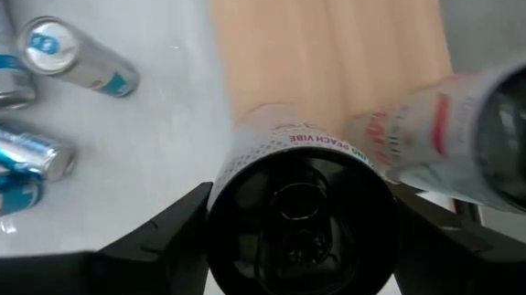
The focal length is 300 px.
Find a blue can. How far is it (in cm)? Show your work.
Position in the image: (8, 192)
Edges: (6, 173), (9, 213)
Size in pixels = sqrt((9 - 6)^2 + (213 - 173)^2) = 40 px
Physical size: about 4.7 cm
Distance from the camera = focal length * physical size / size in pixels = 300 * 4.7 / 40 = 35.2 cm
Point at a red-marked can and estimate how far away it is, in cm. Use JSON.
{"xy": [464, 142], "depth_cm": 11.4}
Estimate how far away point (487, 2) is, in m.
0.436
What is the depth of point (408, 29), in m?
0.254
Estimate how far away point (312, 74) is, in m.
0.251
